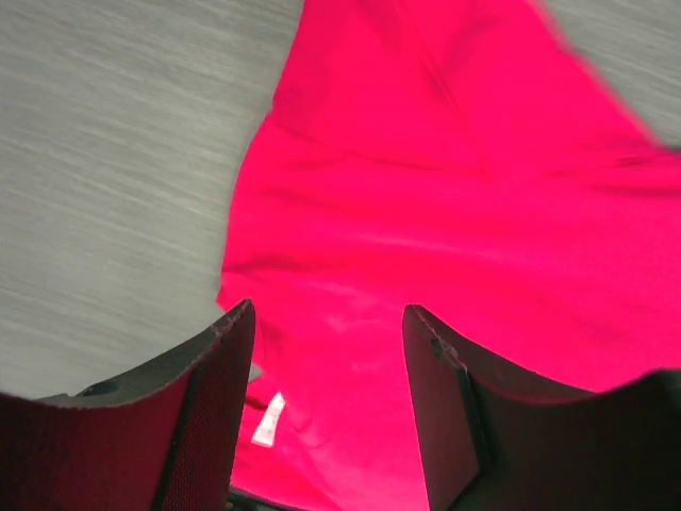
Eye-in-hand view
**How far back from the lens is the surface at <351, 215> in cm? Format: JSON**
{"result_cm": 26.0}

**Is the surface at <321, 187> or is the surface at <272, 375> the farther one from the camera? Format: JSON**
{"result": "surface at <272, 375>"}

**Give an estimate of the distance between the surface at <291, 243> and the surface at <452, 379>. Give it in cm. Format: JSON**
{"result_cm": 20.0}

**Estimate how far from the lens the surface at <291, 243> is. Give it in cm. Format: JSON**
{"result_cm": 27.6}

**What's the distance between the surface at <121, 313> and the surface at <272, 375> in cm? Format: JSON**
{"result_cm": 13.2}

